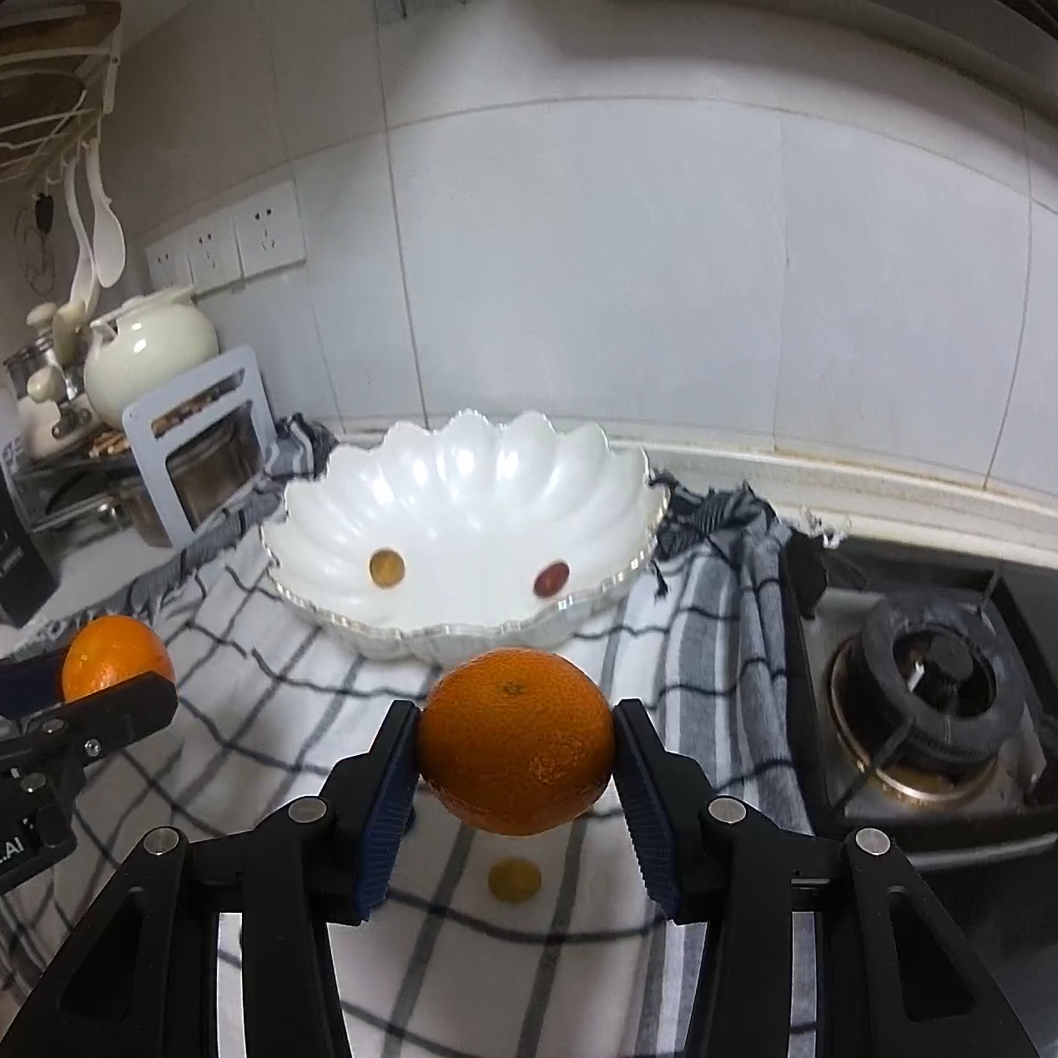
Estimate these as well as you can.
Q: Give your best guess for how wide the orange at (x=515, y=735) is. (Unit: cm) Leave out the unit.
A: 4.3
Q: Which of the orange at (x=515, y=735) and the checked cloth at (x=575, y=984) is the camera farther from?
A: checked cloth
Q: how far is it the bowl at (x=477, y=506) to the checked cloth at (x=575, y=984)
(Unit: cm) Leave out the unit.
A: 36.8
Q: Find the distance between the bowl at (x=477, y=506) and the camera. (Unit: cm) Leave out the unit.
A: 44.4
